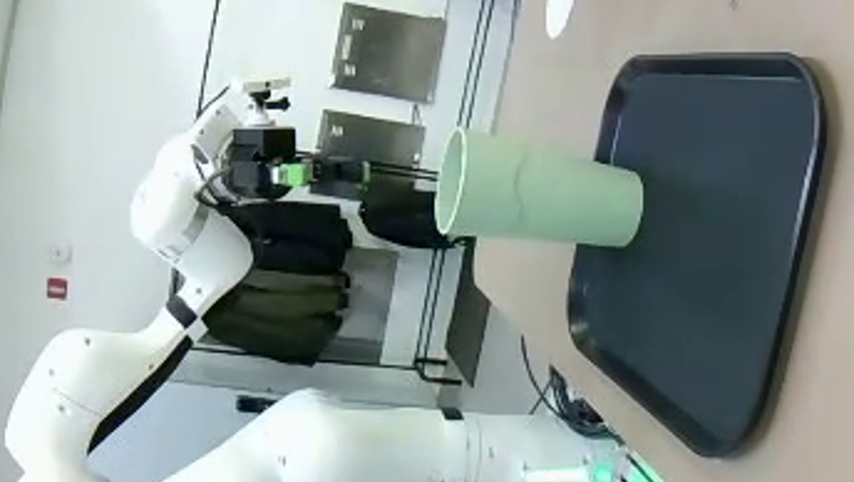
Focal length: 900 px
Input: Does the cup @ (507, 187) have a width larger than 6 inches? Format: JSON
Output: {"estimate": false}
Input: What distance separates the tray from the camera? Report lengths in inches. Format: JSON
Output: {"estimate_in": 25}
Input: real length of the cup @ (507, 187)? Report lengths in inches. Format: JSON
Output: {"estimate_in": 7}
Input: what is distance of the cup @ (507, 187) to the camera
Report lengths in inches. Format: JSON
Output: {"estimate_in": 27}
